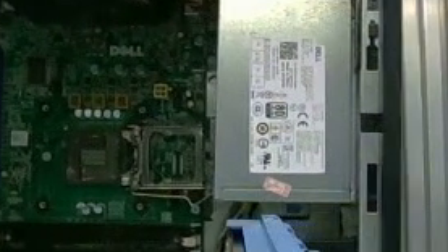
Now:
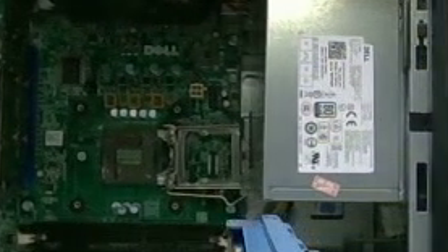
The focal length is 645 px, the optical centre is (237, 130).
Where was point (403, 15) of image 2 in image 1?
[355, 15]
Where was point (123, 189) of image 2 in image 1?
[88, 190]
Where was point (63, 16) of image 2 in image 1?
[26, 17]
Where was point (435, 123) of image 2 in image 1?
[386, 124]
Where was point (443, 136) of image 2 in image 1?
[394, 137]
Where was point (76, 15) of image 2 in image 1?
[36, 15]
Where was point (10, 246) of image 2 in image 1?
out of view
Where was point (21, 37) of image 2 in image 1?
out of view
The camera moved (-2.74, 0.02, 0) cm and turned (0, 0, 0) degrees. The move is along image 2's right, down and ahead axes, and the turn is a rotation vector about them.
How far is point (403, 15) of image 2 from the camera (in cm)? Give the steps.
In image 1: (355, 15)
Lens distortion: small
Without the rotation = (355, 15) rotated by (0, 0, 0) degrees = (355, 15)
Shift in x = 355 − 403 = -48 px
Pixels from centre = 355 − 237 = 118 px
Depth = (focal length × move right − pixels from centre × move ahead) / shift = (645 × (-2.74) − 118 × 0) / (-48) = (-1767.3 − 0) / (-48) = -1767.3 / (-48) = 36.8 cm
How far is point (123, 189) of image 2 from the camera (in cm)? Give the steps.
In image 1: (88, 190)
Lens distortion: small
Without the rotation = (88, 190) rotated by (0, 0, 0) degrees = (88, 190)
Shift in x = 88 − 123 = -35 px
Pixels from centre = 88 − 237 = -149 px
Depth = (focal length × move right − pixels from centre × move ahead) / shift = (645 × (-2.74) − (-149) × 0) / (-35) = (-1767.3 − 0) / (-35) = -1767.3 / (-35) = 50.5 cm
